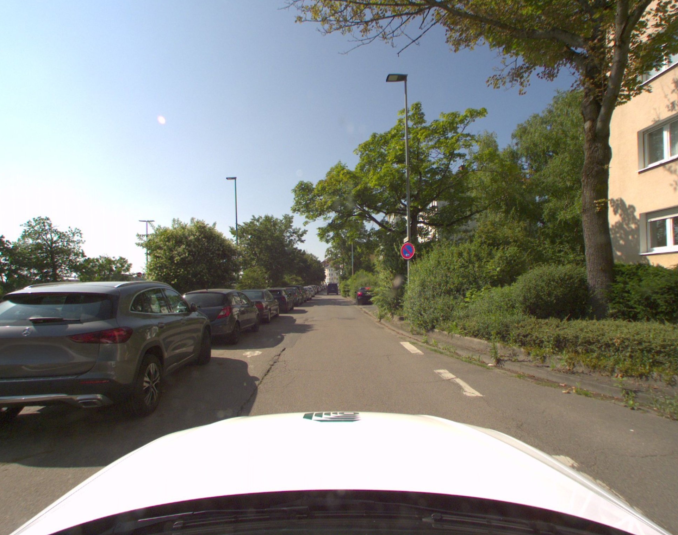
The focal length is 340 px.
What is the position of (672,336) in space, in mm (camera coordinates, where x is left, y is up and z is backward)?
(-4333, -890, -4603)

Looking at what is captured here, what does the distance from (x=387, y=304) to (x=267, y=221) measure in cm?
1873

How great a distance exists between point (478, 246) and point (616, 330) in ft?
17.0

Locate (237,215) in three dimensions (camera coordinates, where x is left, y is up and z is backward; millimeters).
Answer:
(8287, 4118, -27473)

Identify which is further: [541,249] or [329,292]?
[329,292]

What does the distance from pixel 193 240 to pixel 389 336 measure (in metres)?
7.55

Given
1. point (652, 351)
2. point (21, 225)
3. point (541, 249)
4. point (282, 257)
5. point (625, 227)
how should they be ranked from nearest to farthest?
point (652, 351) → point (625, 227) → point (541, 249) → point (282, 257) → point (21, 225)

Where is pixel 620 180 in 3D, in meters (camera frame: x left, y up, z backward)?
(-9.94, 3.02, -12.68)

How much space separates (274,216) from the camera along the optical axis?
34.6 metres

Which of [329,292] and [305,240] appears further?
[329,292]

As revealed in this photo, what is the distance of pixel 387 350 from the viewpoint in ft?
25.5

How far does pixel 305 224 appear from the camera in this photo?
18.1 meters

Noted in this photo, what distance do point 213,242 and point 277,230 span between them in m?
17.5

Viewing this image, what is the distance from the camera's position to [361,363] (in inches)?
257

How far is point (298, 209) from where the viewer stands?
17003 millimetres

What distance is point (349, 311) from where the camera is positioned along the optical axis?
67.3 feet

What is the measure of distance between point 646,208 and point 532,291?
27.0 feet

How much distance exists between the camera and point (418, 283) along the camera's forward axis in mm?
10853

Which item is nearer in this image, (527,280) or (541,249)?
(527,280)

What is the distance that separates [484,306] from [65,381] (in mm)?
7867

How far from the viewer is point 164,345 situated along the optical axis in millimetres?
4245

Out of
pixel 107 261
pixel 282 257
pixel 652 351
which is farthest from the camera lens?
pixel 107 261

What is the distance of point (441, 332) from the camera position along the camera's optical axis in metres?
9.09
